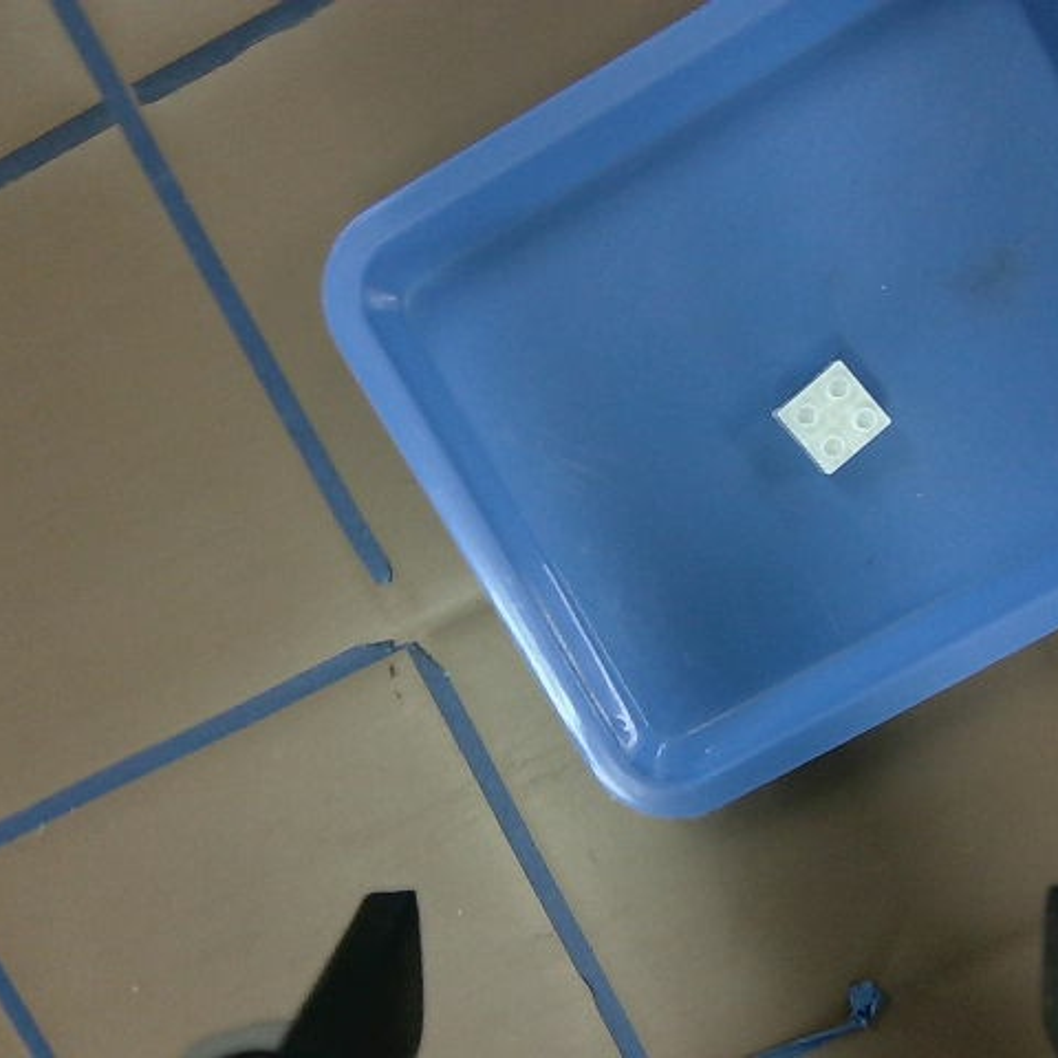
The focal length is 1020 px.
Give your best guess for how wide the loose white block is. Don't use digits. thirty-two millimetres
